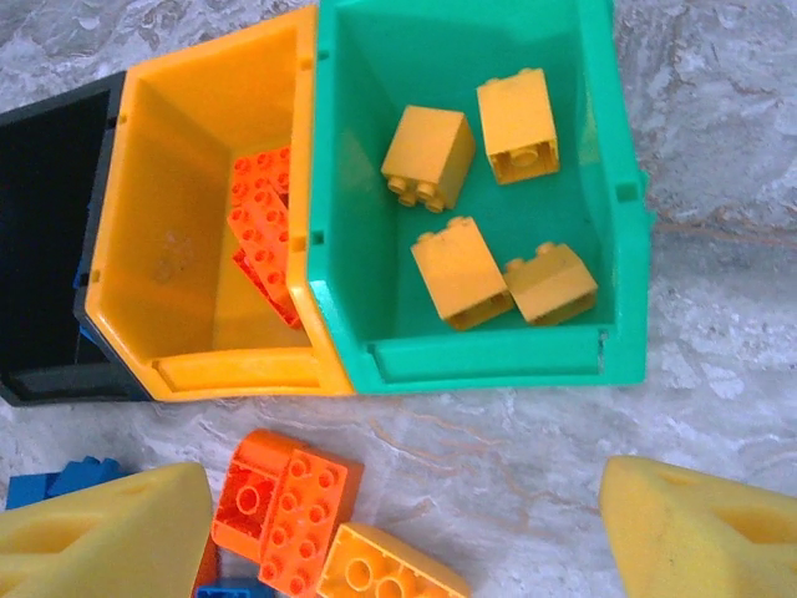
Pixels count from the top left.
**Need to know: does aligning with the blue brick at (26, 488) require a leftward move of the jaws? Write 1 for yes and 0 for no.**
1

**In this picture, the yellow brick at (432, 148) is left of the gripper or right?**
Should be right.

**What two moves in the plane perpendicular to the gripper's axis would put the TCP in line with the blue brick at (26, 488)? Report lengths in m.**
The in-plane displacement from the gripper axis to the blue brick at (26, 488) amounts to 0.220 m left and 0.149 m down.

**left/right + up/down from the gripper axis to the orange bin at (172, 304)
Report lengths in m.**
Move the gripper 0.126 m left and 0.045 m down.

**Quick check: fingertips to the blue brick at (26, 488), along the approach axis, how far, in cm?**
Close to 14.0 cm.

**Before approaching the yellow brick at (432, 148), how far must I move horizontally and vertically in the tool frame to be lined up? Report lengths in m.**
You'd move 0.015 m right and 0.038 m up.

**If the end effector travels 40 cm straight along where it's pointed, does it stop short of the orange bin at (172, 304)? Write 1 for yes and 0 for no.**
0

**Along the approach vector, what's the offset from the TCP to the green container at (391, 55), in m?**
Approximately 0.204 m.

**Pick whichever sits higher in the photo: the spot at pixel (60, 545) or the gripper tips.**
The gripper tips are higher in the photo.

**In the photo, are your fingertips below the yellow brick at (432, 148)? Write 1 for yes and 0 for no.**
1.

